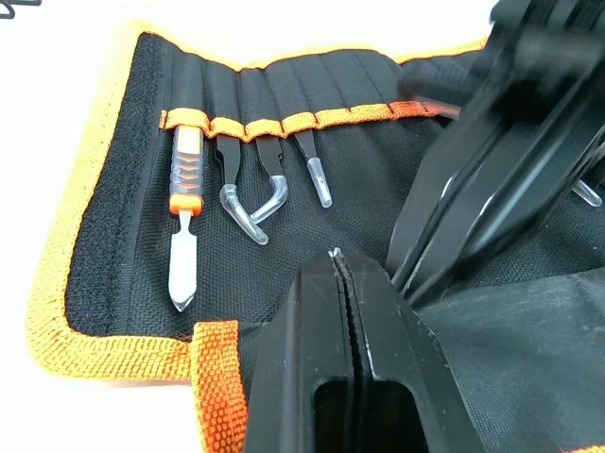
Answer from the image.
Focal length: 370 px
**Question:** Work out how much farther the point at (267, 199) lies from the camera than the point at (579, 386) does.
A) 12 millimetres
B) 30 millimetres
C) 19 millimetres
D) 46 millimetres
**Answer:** D

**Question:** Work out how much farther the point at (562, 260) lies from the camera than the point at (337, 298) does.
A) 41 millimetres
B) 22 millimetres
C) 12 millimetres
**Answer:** A

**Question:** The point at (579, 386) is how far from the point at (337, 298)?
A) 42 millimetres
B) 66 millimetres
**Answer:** B

